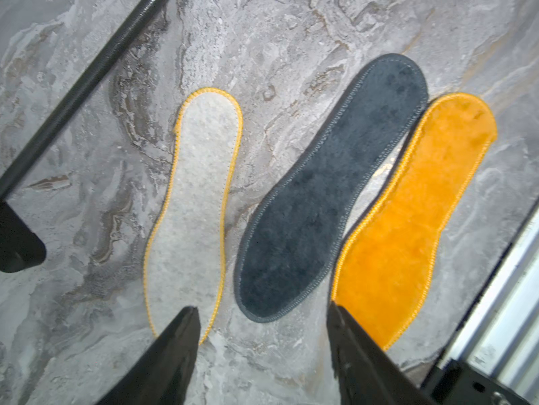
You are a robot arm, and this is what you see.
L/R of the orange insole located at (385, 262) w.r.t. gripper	Right.
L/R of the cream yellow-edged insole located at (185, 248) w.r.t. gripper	Left.
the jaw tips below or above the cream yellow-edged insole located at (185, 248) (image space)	Below.
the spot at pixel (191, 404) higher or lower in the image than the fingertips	Lower.
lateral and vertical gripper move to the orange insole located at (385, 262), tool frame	Right: 4.3 inches; down: 2.2 inches.
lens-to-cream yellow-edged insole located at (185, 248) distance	8.9 inches.
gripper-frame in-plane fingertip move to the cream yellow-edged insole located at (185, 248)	Left: 3.1 inches; down: 2.4 inches.
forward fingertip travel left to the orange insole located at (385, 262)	3.6 inches.
